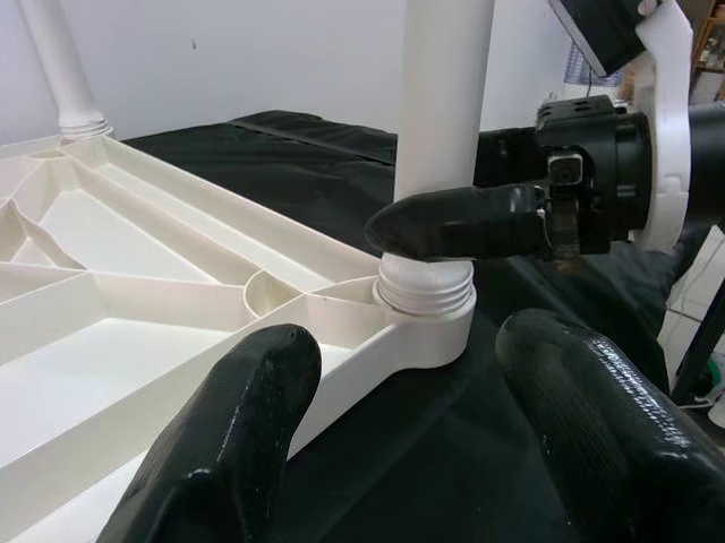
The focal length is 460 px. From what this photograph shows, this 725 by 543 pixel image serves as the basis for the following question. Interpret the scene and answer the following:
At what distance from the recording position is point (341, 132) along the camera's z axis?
1.972ft

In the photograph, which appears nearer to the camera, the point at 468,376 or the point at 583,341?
the point at 583,341

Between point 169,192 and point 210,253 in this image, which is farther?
point 169,192

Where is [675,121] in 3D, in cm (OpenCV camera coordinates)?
(10.0, -5.1, 15.2)

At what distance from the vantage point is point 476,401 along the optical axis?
217 millimetres

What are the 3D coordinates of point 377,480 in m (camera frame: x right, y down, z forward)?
(0.002, 0.082, 0.184)

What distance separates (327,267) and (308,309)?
5.4cm

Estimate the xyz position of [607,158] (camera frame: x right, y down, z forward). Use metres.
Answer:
(0.082, -0.041, 0.162)

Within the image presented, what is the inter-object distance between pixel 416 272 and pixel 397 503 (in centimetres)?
9.5

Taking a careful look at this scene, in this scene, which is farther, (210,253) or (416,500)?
(210,253)

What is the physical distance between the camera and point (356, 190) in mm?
425

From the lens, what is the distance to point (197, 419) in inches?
2.55

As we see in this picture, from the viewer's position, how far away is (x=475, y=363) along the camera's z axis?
0.236 m

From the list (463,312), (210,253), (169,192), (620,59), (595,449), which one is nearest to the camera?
(595,449)

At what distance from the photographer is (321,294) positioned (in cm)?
23.1

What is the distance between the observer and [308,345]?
95 mm

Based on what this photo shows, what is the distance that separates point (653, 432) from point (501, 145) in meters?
0.174

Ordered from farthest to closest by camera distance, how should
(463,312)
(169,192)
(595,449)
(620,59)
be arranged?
(169,192), (463,312), (620,59), (595,449)

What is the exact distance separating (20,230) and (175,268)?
0.115m

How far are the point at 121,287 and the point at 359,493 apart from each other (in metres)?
0.159

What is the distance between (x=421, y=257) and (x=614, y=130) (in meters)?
0.084

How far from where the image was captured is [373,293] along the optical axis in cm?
22.8

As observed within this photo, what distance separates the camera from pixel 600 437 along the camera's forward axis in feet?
0.213
